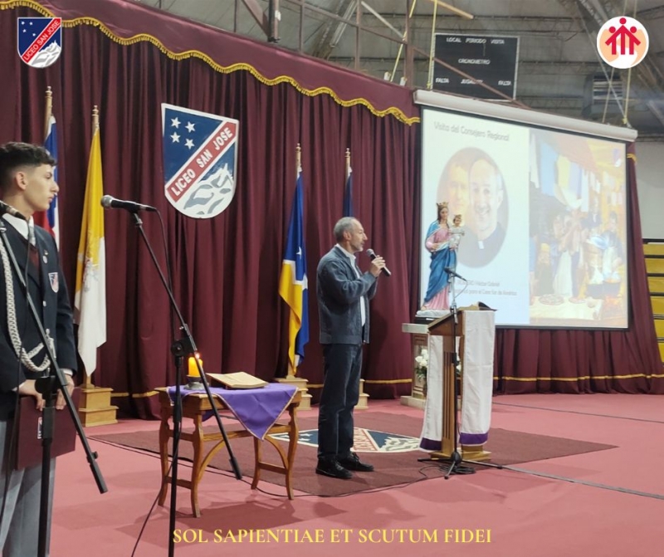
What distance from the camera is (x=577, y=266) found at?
373 inches

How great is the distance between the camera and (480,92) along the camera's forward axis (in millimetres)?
11719

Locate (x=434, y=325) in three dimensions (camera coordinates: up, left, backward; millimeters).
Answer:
(-280, -606, -4691)

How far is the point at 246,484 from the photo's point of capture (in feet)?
12.8

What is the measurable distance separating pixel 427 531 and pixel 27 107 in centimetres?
419

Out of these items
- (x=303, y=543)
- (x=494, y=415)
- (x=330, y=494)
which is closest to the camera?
(x=303, y=543)

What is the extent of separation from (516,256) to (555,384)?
1713mm

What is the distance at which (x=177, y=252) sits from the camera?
6.55 m

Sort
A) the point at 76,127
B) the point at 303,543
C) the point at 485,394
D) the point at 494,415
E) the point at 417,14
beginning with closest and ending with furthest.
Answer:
the point at 303,543, the point at 485,394, the point at 76,127, the point at 494,415, the point at 417,14

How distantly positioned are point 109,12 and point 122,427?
3178 mm

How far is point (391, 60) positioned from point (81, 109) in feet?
28.0

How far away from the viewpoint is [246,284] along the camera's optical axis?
6961mm

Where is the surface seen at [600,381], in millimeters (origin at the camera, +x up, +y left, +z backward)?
(-1268, -3309, -9773)

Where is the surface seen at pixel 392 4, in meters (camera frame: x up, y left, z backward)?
(4.35, -0.95, -12.59)

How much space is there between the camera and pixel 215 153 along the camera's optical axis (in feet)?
22.3

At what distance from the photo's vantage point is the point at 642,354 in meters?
10.0

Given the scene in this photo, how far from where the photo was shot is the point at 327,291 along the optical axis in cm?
411

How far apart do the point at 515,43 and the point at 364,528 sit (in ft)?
31.4

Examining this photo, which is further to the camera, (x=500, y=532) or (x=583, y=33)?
(x=583, y=33)

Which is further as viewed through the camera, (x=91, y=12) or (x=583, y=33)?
(x=583, y=33)

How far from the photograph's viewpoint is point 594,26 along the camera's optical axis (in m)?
12.0

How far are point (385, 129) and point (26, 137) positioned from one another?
3880mm

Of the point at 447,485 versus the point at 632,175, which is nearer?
the point at 447,485
